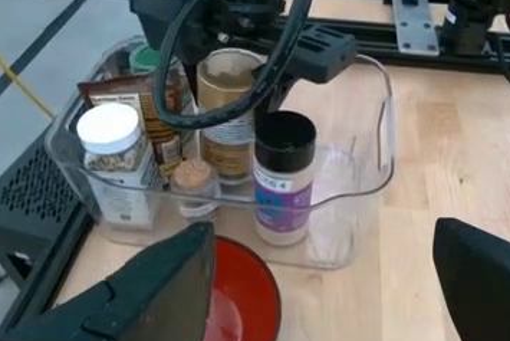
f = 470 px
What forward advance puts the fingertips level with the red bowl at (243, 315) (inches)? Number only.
6.3

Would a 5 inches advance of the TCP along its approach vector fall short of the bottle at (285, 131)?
yes

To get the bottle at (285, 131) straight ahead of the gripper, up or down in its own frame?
down

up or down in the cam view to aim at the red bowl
down

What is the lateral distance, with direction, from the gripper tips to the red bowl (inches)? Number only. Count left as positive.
+1.3

